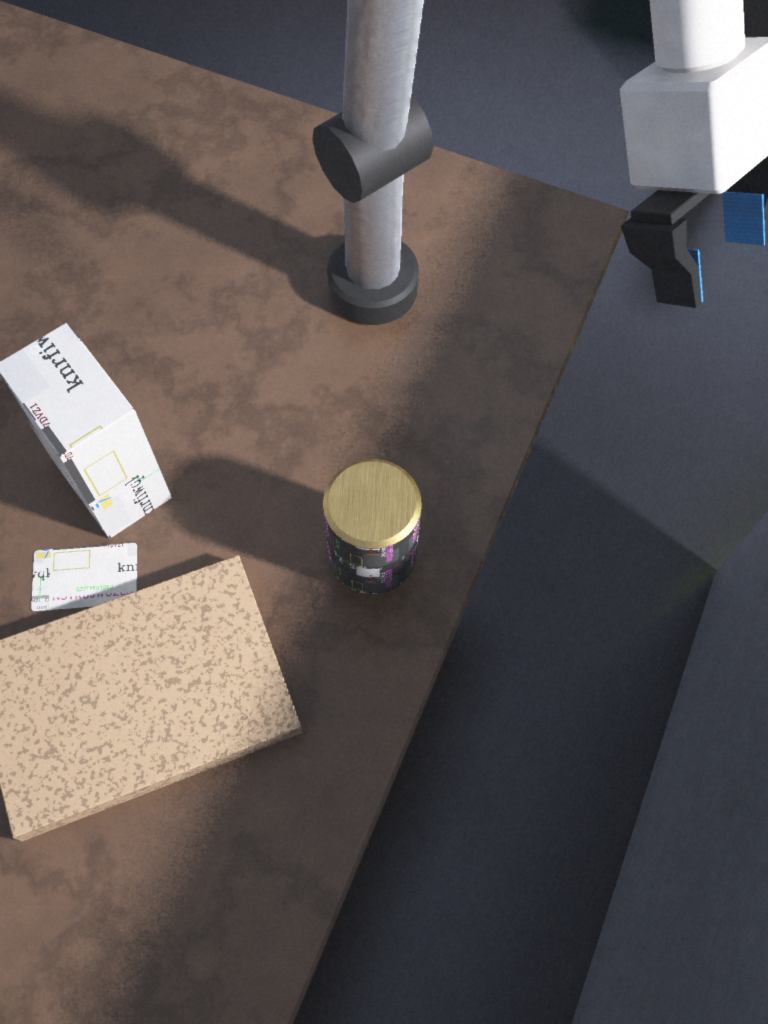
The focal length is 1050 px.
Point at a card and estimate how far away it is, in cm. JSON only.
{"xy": [83, 576], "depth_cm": 87.9}
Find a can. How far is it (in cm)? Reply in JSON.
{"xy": [372, 525], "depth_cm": 78.1}
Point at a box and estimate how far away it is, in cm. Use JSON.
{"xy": [86, 428], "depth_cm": 76.2}
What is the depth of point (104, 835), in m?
0.796
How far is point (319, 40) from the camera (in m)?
2.111
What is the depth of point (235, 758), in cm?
81.8
